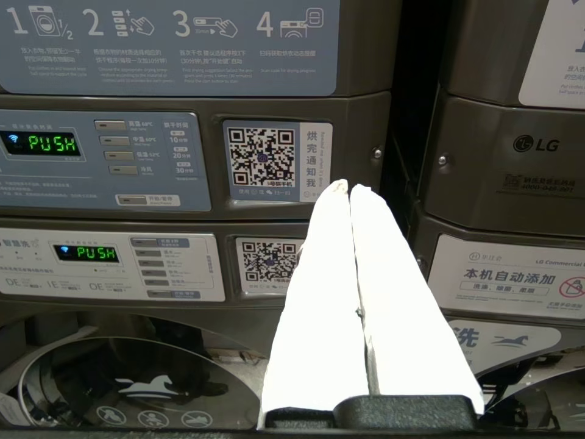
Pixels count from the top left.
How much farther from the camera is the point at (173, 346) than the point at (581, 250)? Report lengths in cm.

17.5 cm

How far does the camera sit from the control panels at (68, 158)? Report lengths in cm.

39.0 cm

depth from camera for the point at (96, 332)
Report lengths in cm.

57.5 cm

Pick the nearer of the point at (447, 280) and the point at (127, 313).

the point at (447, 280)

Which is the closer of the two, the point at (5, 19) or the point at (98, 290)?

the point at (5, 19)

What's the as-the-crow-flies distance from the point at (5, 19) to the control panels at (68, 158)? Report lengths in cm.

12.0 cm

Please compute the straight-line distance between the point at (96, 332) and the point at (173, 346). Report lengths in cm.

11.0 cm

